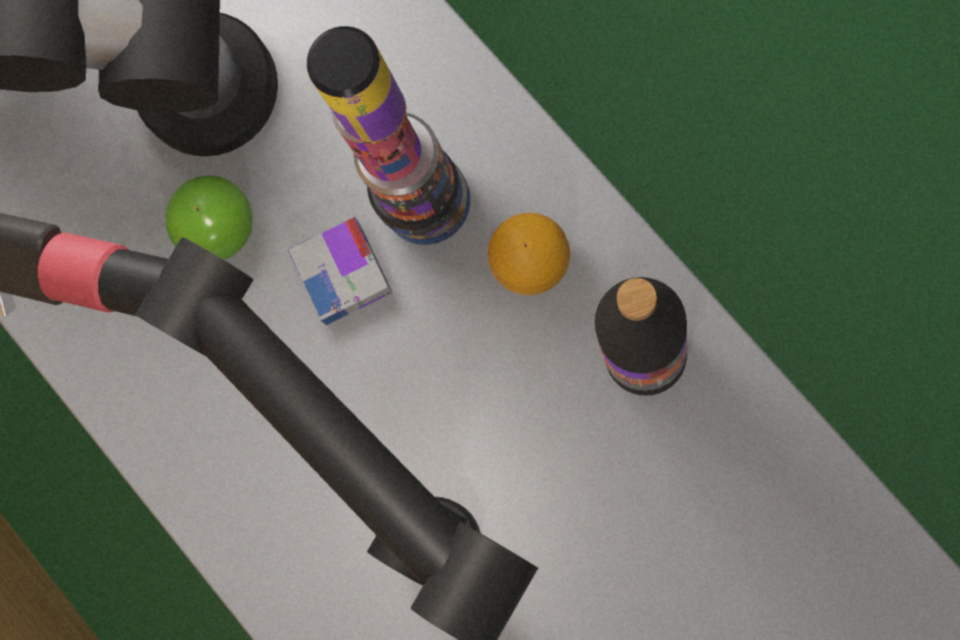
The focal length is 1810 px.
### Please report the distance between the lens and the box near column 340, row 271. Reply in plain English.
Along the camera's viewing axis, the box near column 340, row 271 is 169 centimetres out.

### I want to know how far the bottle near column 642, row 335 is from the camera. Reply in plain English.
The depth of the bottle near column 642, row 335 is 144 centimetres.

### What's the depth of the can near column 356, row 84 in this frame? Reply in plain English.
The scene depth at the can near column 356, row 84 is 128 centimetres.

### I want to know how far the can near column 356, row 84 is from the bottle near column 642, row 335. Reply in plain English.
The 3D distance between the can near column 356, row 84 and the bottle near column 642, row 335 comes to 33 centimetres.

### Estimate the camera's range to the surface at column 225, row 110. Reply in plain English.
In this image, the depth of the surface at column 225, row 110 is roughly 172 centimetres.

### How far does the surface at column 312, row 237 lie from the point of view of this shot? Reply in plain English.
The distance between the camera and the surface at column 312, row 237 comes out to 170 centimetres.

